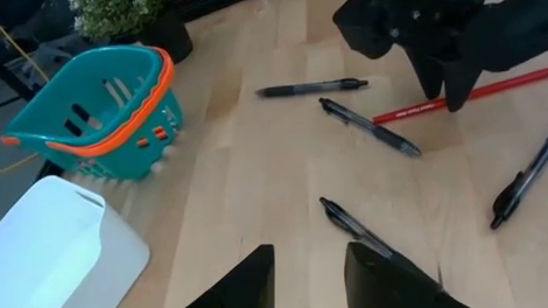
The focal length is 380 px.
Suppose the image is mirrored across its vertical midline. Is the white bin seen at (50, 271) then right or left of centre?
right
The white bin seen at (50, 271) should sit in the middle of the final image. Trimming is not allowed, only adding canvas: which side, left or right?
left
